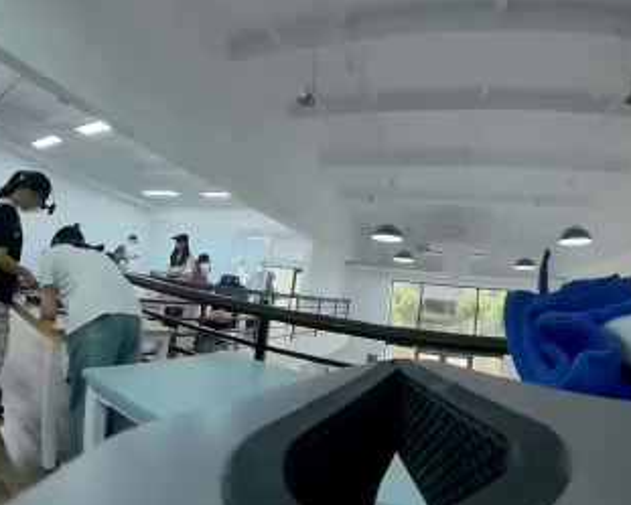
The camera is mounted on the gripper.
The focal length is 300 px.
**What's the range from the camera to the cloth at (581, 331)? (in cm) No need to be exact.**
Roughly 13 centimetres.

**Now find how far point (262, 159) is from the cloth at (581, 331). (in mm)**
Roughly 4351 millimetres.

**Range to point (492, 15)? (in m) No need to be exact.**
Roughly 1.96 metres.

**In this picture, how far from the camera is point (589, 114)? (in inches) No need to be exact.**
Roughly 114 inches.

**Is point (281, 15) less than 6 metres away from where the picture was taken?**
Yes.

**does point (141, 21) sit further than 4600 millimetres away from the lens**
No.

